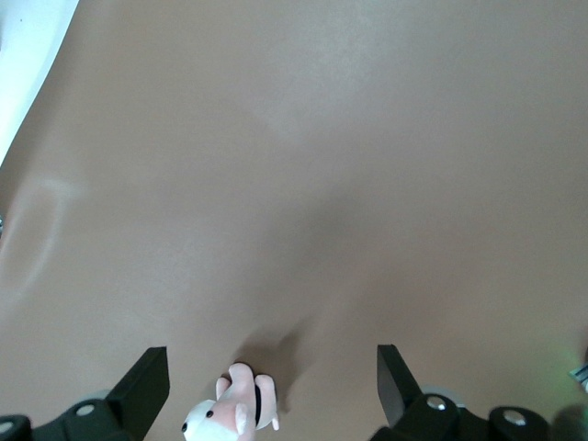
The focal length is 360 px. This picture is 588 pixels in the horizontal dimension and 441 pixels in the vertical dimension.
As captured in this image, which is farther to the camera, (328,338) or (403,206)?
(328,338)

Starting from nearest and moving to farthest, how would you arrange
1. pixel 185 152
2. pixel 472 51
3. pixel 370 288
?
1. pixel 472 51
2. pixel 185 152
3. pixel 370 288

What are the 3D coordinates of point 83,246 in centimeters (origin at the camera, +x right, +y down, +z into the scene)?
(-37.7, 4.4, 62.4)

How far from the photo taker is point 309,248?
1.932 ft

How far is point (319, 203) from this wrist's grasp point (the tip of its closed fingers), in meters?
0.414

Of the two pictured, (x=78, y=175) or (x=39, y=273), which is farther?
(x=39, y=273)

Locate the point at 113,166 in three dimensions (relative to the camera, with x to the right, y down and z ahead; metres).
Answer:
(-0.299, -0.090, 0.577)

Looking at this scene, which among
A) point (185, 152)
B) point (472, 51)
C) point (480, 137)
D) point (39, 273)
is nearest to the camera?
point (472, 51)

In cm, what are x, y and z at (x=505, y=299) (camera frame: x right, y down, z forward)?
(34.7, 12.8, 58.4)

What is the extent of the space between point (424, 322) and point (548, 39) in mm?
456

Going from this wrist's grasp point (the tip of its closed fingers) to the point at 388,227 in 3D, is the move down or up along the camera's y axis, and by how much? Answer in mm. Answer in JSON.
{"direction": "up", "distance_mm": 51}

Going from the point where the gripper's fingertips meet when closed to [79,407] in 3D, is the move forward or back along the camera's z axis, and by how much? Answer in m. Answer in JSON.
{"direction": "back", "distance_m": 0.061}

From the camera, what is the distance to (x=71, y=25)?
52.0 centimetres

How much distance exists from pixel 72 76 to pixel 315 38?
37.6 centimetres

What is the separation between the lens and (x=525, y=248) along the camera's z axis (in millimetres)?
556

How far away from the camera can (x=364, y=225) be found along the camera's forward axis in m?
0.570

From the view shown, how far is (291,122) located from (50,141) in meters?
0.397

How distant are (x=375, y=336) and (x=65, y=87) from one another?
650 mm

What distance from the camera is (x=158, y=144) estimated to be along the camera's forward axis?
0.561 meters

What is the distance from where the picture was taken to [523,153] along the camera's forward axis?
1.693ft

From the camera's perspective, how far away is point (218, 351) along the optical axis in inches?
26.16

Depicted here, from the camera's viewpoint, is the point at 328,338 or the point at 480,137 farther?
the point at 328,338

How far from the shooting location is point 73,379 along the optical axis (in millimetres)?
713

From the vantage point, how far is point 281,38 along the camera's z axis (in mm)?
500

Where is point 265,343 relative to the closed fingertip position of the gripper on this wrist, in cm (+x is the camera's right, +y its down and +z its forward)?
(-4.6, 16.2, 48.6)

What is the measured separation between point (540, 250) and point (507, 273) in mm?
60

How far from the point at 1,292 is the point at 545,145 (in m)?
0.960
